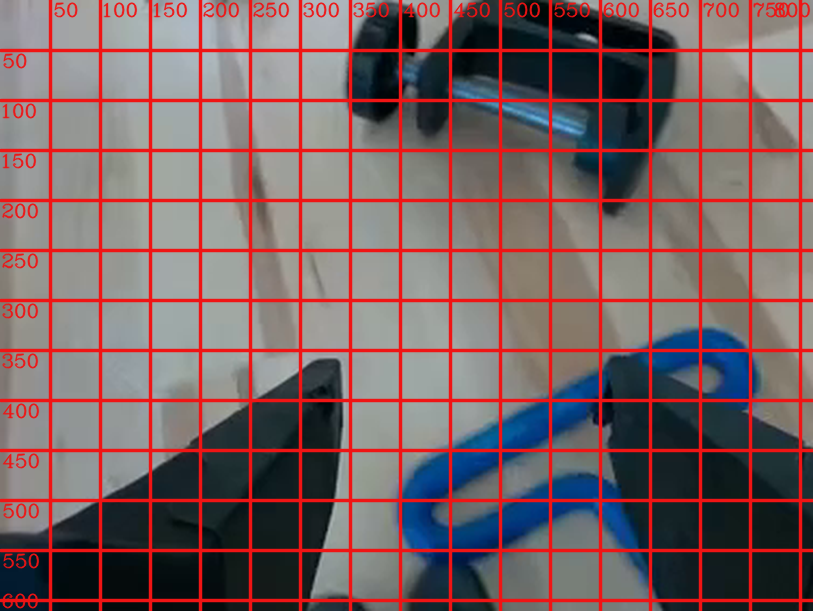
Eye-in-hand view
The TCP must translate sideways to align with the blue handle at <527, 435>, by 1.8 cm right.
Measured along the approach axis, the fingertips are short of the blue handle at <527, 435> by 6.2 cm.
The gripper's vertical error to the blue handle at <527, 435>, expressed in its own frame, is 4.8 cm down.
